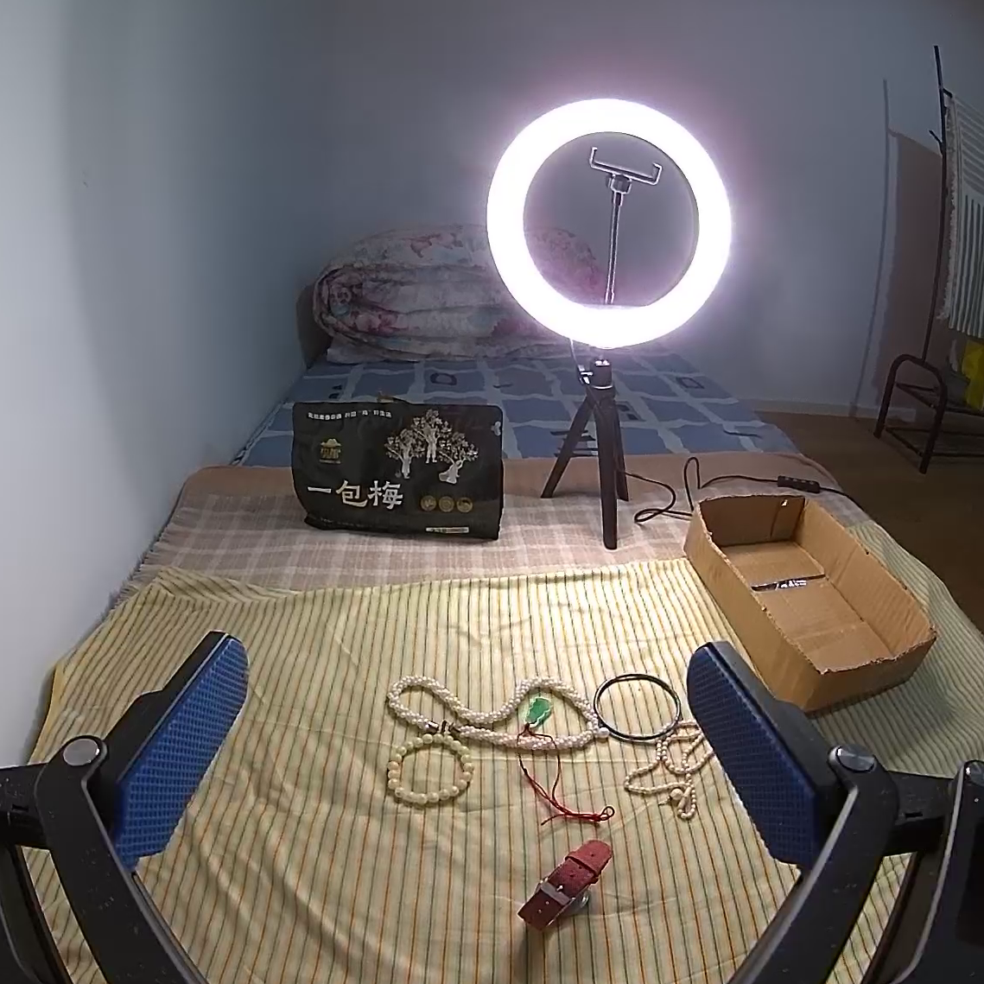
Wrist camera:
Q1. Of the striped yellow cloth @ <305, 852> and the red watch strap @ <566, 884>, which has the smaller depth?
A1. the red watch strap

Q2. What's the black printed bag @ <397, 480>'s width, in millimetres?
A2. 149mm

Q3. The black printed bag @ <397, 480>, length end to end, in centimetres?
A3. 23.8cm

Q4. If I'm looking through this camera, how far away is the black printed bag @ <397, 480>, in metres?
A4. 0.575m

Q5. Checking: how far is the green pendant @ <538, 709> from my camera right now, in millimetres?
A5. 381mm

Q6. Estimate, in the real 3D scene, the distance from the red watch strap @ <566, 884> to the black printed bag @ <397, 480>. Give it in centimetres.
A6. 43.5cm

